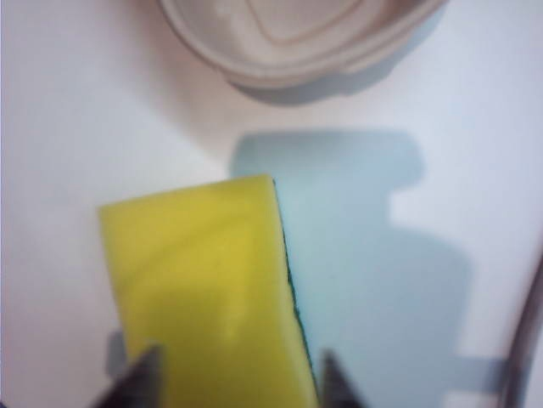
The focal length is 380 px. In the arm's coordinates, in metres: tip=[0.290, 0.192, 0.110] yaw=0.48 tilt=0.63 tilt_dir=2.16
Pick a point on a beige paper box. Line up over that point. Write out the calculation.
Beige paper box: pixel (298, 42)
Where the gripper would land: (271, 299)
Offset right in the image ≈ 0.011 m
Offset up in the image ≈ 0.112 m
Image right, in the arm's axes = (cos(yaw), sin(yaw)) = (cos(0.48), sin(0.48)) = (0.887, 0.462)
Image up, in the arm's axes = (-sin(yaw), cos(yaw)) = (-0.462, 0.887)
Move = offset right * image right + offset up * image up = 0.011 * (0.887, 0.462) + 0.112 * (-0.462, 0.887) = (-0.042, 0.104) m
Target = tip + move = (0.290, 0.192) + (-0.042, 0.104) = (0.248, 0.296) m
Distance to move = sqrt((-0.042)^2 + 0.104^2) = 0.112 m
Lined up to begin with (within 0.02 m)? 0.112 >= 0.02, so no
